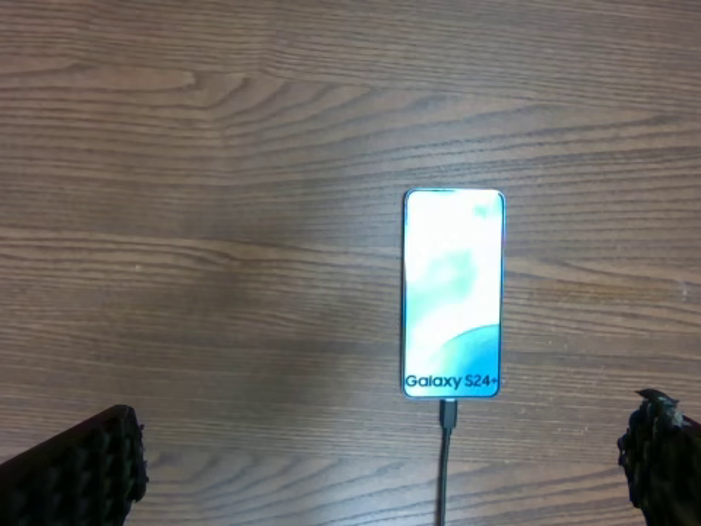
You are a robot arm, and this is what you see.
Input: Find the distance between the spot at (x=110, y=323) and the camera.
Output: 0.357 m, roughly.
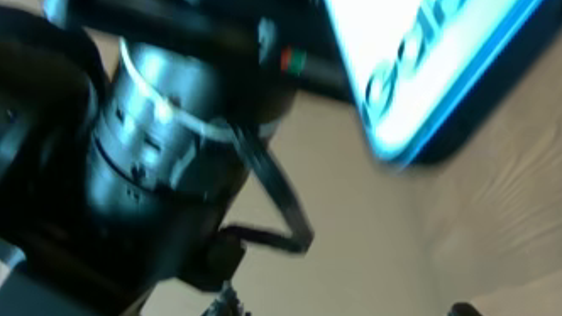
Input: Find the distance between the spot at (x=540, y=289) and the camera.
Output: 0.533 m, roughly.
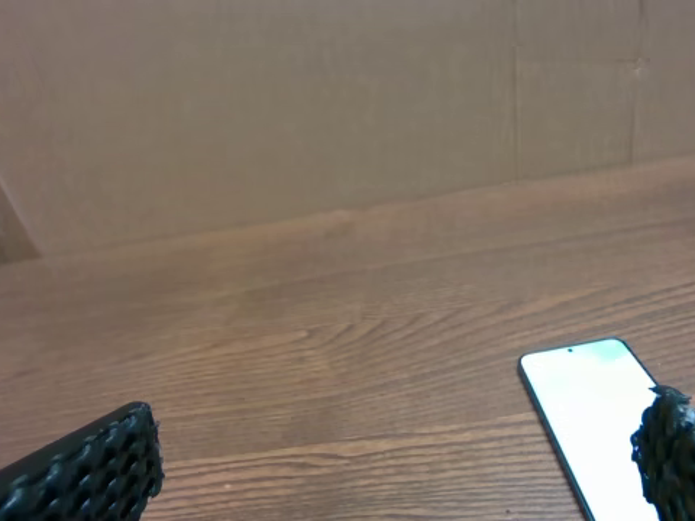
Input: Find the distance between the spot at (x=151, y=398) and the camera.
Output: 0.378 m, roughly.
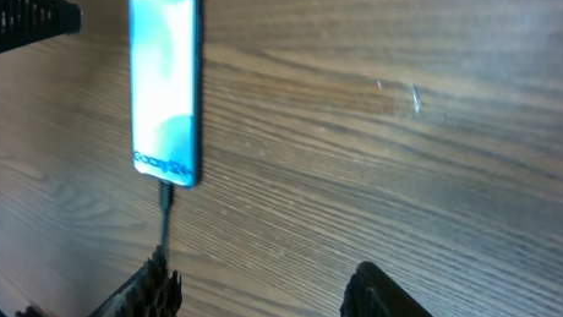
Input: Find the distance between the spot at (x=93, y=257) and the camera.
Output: 0.418 m, roughly.
